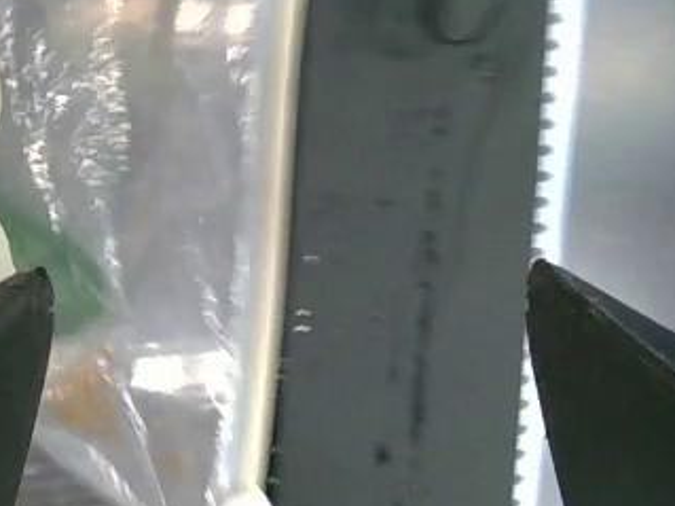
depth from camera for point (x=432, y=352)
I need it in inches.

Close to 13.3 inches.

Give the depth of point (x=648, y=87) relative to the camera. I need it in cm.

Somewhere near 37.6 centimetres.

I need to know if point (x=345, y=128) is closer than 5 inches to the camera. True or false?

False.

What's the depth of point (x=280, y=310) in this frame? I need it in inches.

The depth is 11.9 inches.

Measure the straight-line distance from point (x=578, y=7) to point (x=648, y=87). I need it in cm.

It's about 5.5 centimetres.

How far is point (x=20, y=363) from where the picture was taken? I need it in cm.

Its depth is about 13.0 centimetres.

